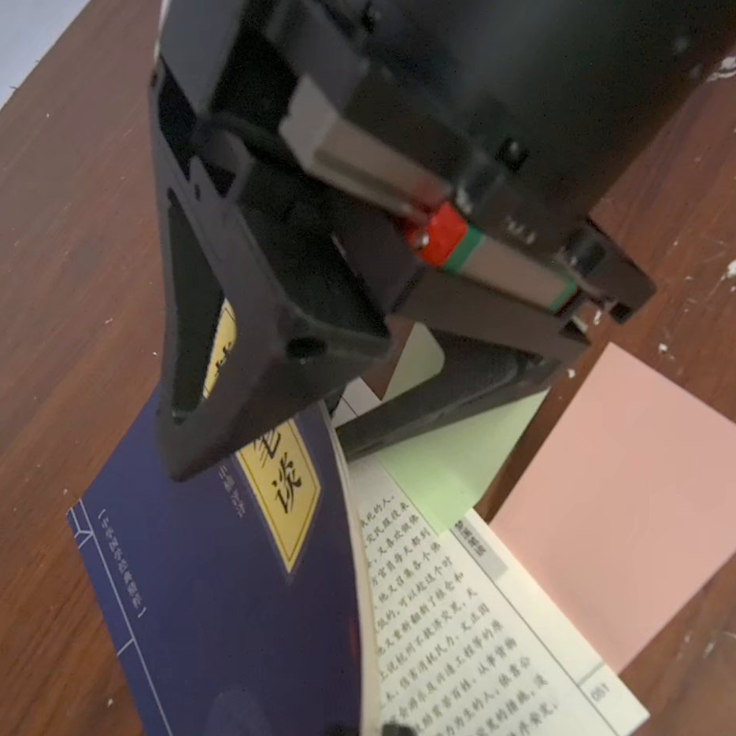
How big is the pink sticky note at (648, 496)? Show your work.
True size ≈ 7.3 cm
Endpoints: (568, 616), (708, 407)
Size in the image = √((708 − 568)² + (616 − 407)²) = 252 px
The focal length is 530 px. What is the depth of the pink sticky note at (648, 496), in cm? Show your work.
Depth = focal length × true size / size in the image = 530 × 7.3 / 252 = 15.4 cm
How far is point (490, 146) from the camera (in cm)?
7.7
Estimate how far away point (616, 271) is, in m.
0.12
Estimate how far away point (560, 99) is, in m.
0.07
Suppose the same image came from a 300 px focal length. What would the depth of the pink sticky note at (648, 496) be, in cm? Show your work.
Depth = focal length × true size / size in the image = 300 × 7.3 / 252 = 8.7 cm
